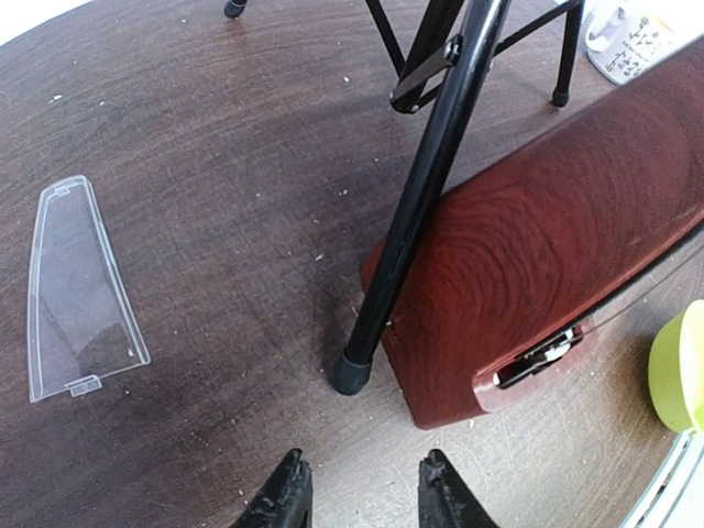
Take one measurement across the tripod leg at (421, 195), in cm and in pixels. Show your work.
Physical size ~ 1.2 cm
Edges: (404, 189), (436, 200)
Size in the image = sqrt((436 - 404)**2 + (200 - 189)**2) = 34 px
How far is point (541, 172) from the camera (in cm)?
9.3
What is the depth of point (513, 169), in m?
0.10
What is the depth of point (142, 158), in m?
0.21
